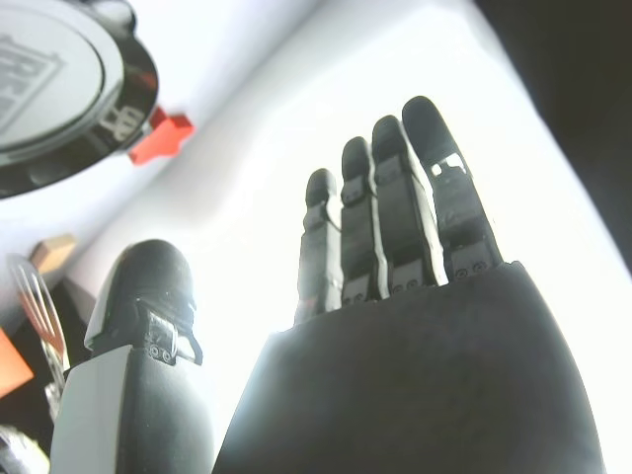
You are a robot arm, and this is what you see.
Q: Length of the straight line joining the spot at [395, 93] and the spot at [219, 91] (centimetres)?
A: about 15.6 centimetres
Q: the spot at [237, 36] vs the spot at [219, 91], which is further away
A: the spot at [219, 91]
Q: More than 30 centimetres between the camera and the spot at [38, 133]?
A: no
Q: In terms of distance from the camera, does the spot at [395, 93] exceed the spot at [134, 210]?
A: no
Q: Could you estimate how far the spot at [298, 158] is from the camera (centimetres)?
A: about 32.4 centimetres
